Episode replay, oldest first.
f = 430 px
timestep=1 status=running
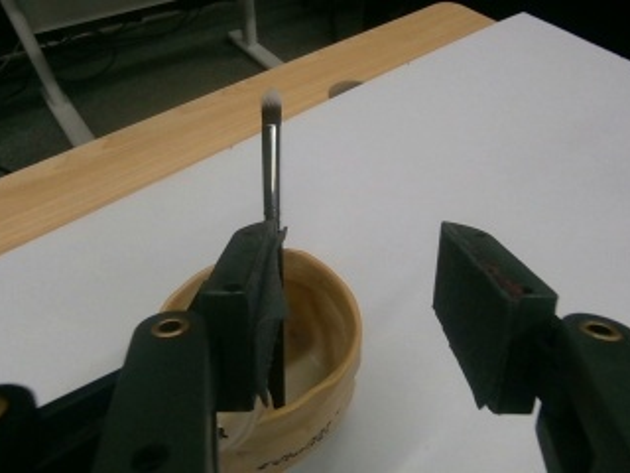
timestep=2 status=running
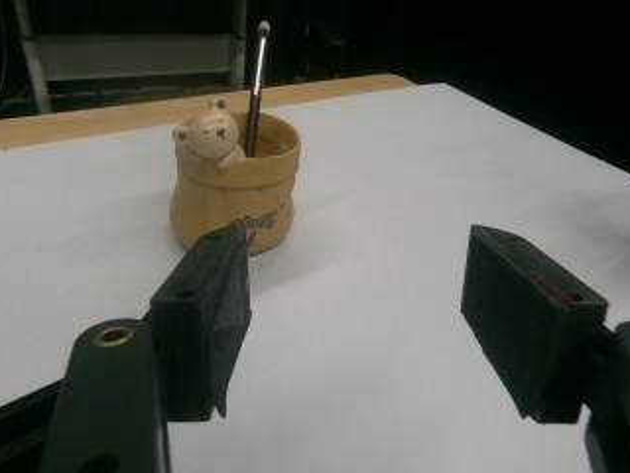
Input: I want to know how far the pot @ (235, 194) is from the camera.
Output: Approx. 25.7 cm
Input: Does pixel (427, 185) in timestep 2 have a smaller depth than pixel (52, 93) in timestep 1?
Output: Yes
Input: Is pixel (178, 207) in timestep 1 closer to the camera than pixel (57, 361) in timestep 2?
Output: No
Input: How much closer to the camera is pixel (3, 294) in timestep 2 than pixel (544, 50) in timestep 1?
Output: 19.8 cm
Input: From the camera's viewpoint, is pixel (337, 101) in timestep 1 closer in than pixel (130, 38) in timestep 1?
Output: Yes
